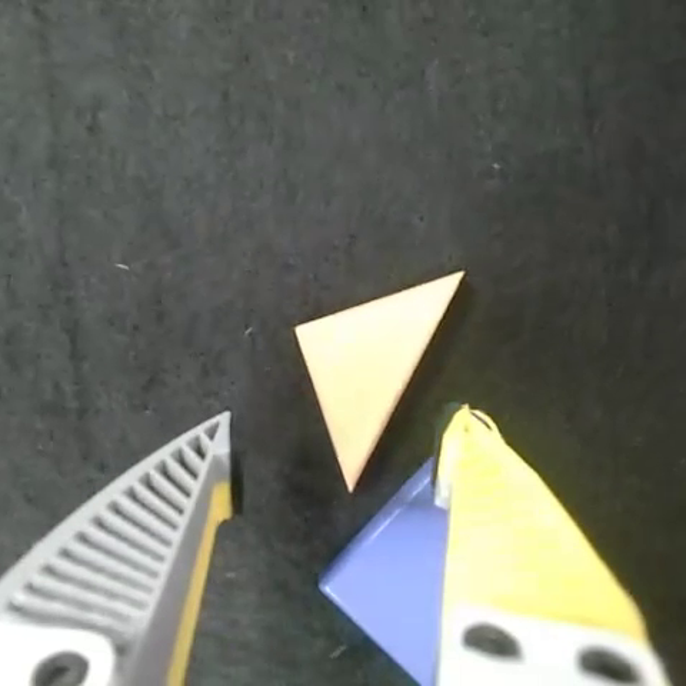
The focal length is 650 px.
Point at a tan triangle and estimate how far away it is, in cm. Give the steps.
Location: (380, 349)
Endpoints: (299, 325), (408, 382)
Span in the image = sqrt((408 - 299)^2 + (382 - 325)^2) = 123 px
True span ≈ 2.4 cm
Distance = focal length * true span / span in the image = 650 * 2.4 / 123 = 12.7 cm
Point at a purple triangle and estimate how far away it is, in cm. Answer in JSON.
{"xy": [392, 583], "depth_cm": 12.4}
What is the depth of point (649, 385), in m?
0.12
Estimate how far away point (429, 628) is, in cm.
12.3
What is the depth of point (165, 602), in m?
0.09
